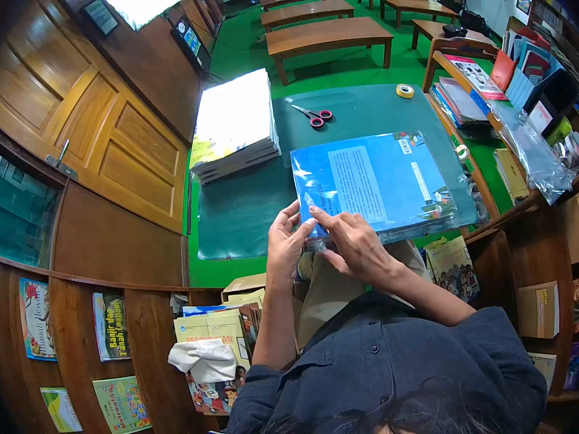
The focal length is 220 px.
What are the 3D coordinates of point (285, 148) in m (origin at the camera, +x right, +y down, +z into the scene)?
(-0.009, -0.151, 0.478)

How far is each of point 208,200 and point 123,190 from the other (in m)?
0.770

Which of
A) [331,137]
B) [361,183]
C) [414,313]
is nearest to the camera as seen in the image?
[414,313]

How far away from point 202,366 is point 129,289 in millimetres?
350

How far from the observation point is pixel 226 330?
48.8 centimetres

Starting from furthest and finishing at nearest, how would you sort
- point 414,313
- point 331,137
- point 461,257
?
point 461,257 → point 331,137 → point 414,313

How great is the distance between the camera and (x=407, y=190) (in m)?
0.377

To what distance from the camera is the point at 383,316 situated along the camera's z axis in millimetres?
314

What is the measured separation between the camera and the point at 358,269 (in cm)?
30.0

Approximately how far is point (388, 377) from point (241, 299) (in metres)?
0.645

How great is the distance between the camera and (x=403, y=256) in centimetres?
52.1

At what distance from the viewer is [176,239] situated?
3.988 ft

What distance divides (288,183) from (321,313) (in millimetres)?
319

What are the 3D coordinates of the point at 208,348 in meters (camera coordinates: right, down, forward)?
(-0.205, 0.330, 0.461)

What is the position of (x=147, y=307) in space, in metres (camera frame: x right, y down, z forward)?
(-0.504, 0.315, 0.620)

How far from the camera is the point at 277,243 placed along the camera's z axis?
0.329 m

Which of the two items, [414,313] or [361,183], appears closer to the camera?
[414,313]

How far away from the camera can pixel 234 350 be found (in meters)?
0.468

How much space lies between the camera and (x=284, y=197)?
0.450 m

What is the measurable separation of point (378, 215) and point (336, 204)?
0.079m

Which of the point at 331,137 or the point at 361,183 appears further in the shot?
the point at 331,137

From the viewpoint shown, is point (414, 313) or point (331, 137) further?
point (331, 137)

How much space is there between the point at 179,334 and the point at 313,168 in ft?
1.820
